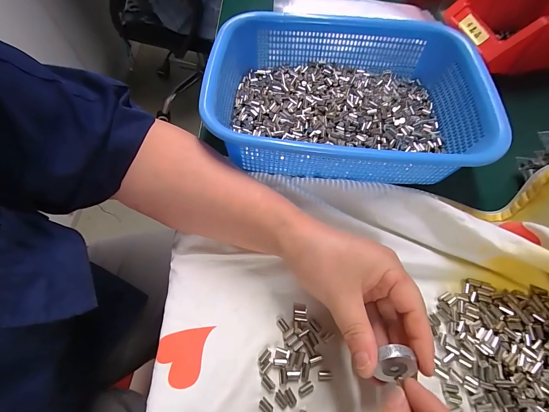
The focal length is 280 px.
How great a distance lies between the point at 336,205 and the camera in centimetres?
27.1

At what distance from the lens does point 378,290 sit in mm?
198

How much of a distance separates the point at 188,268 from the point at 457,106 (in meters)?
0.335

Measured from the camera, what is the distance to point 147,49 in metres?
1.098

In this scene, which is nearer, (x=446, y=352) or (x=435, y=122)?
(x=446, y=352)

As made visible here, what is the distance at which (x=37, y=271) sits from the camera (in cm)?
19.5

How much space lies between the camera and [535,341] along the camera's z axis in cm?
22.7

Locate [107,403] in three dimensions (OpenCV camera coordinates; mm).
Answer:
(-220, 259, 364)

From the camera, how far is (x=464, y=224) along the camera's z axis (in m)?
0.234

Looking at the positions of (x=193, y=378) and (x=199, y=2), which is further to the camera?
(x=199, y=2)

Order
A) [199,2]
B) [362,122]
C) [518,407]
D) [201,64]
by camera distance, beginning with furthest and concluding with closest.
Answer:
1. [201,64]
2. [199,2]
3. [362,122]
4. [518,407]

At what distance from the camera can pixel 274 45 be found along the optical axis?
354mm

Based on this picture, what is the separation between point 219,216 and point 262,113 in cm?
15.3

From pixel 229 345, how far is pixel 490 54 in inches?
17.59

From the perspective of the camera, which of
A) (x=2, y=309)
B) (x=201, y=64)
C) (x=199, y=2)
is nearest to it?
(x=2, y=309)

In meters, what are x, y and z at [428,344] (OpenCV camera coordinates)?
(0.097, 0.087, 0.174)

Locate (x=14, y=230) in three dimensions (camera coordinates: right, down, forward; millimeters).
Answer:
(-177, 16, 188)

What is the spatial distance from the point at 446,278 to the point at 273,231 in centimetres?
17.4

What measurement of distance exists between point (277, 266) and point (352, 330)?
96 millimetres

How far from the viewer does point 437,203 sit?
241 millimetres

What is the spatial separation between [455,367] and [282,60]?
382 mm

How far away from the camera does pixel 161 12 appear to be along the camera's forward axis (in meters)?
0.945

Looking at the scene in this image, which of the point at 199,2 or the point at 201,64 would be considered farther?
the point at 201,64
